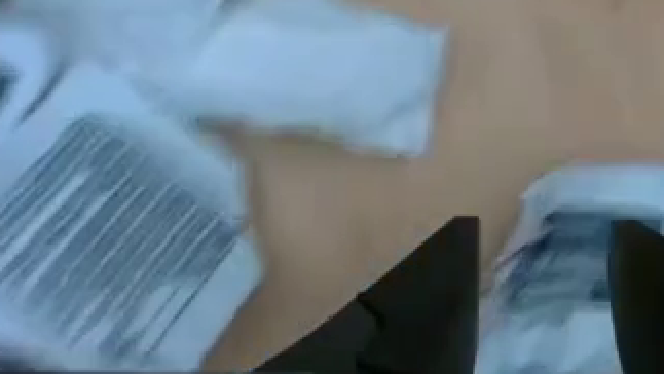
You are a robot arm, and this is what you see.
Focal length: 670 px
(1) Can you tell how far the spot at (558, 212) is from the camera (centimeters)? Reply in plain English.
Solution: Estimated at 13.4 centimetres.
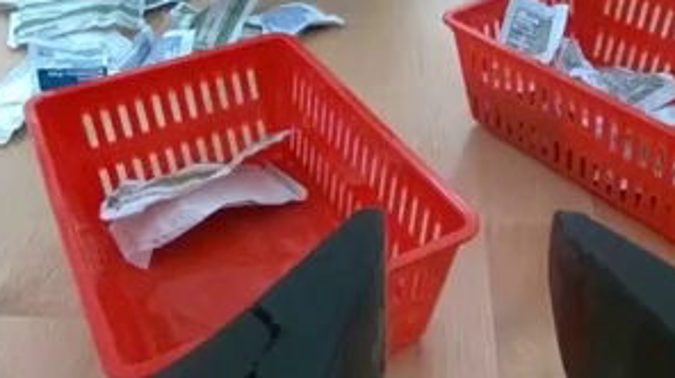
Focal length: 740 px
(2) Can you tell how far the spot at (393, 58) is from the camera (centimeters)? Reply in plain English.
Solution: Estimated at 40.2 centimetres.
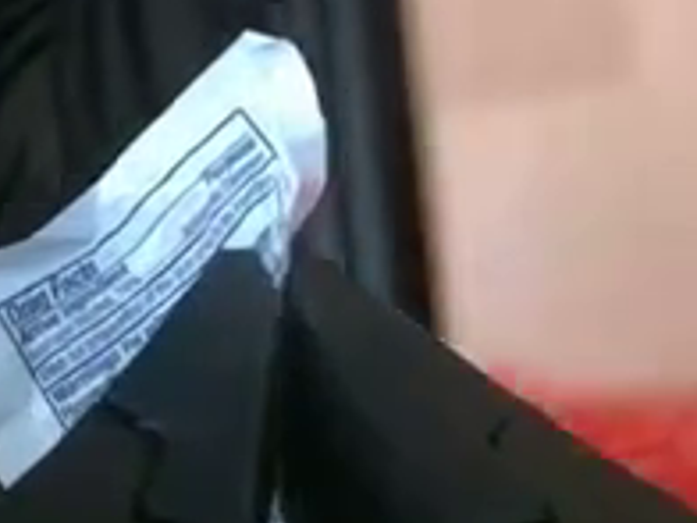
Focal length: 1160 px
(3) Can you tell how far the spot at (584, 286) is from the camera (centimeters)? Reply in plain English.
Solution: Estimated at 22.7 centimetres.
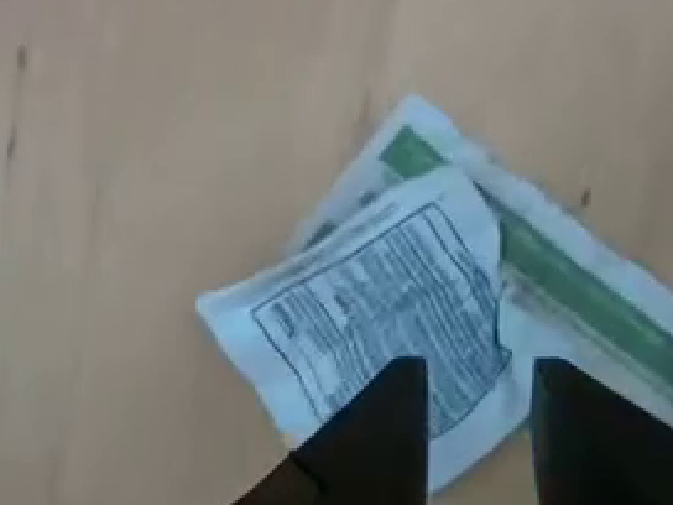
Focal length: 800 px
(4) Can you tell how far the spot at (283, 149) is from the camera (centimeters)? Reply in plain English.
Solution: Estimated at 14.1 centimetres.
